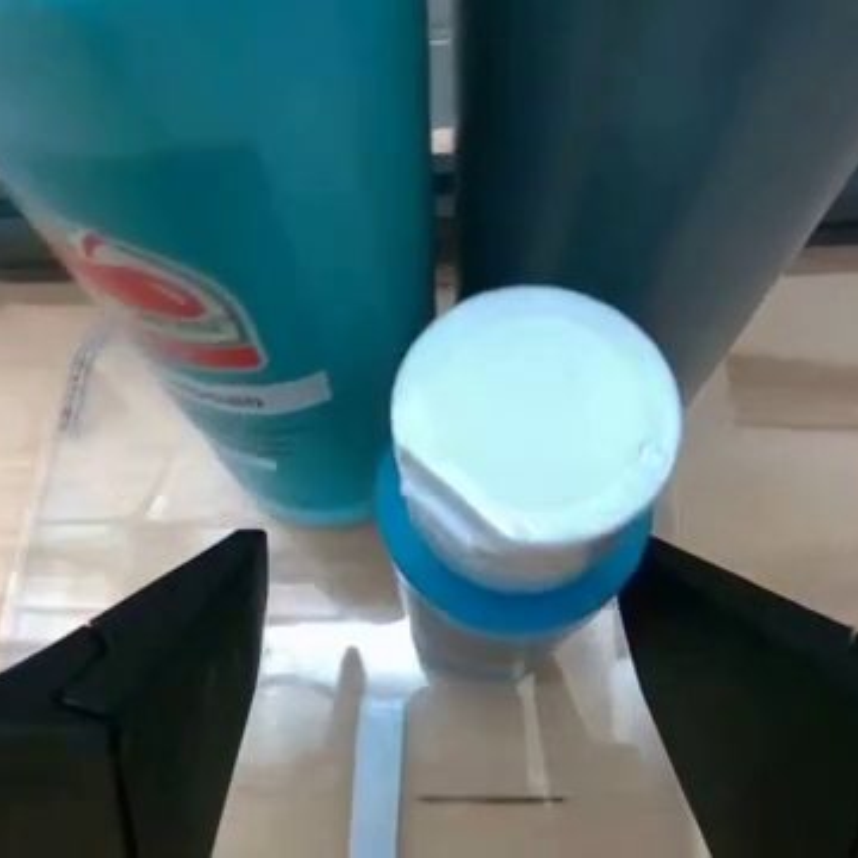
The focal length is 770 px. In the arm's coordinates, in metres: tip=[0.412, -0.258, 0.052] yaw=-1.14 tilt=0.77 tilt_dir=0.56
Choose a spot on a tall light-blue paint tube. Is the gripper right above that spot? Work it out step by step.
Tall light-blue paint tube: pixel (234, 239)
Where the gripper would land: (446, 564)
Offset right in the picture: about -0.017 m
Offset up in the picture: about 0.019 m
Picture right, in the arm's axes = (cos(yaw), sin(yaw)) = (cos(-1.14), sin(-1.14)) = (0.418, -0.909)
Picture up, in the arm's axes = (-sin(yaw), cos(yaw)) = (0.909, 0.418)
Move = offset right * picture right + offset up * picture up = -0.017 * (0.418, -0.909) + 0.019 * (0.909, 0.418) = (0.010, 0.023) m
New position = tip + move = (0.412, -0.258) + (0.010, 0.023) = (0.422, -0.235) m
Distance to move = sqrt(0.010^2 + 0.023^2) = 0.025 m
Lined up (within 0.02 m)? 0.025 >= 0.02, so no
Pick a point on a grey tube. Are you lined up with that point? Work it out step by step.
Grey tube: pixel (670, 168)
Where the gripper would land: (446, 564)
Offset right in the picture: about 0.025 m
Offset up in the picture: about 0.027 m
Picture right, in the arm's axes = (cos(yaw), sin(yaw)) = (cos(-1.14), sin(-1.14)) = (0.418, -0.909)
Picture up, in the arm's axes = (-sin(yaw), cos(yaw)) = (0.909, 0.418)
Move = offset right * picture right + offset up * picture up = 0.025 * (0.418, -0.909) + 0.027 * (0.909, 0.418) = (0.035, -0.011) m
New position = tip + move = (0.412, -0.258) + (0.035, -0.011) = (0.447, -0.269) m
Distance to move = sqrt(0.035^2 + (-0.011)^2) = 0.037 m
Lined up (within 0.02 m)? 0.037 >= 0.02, so no
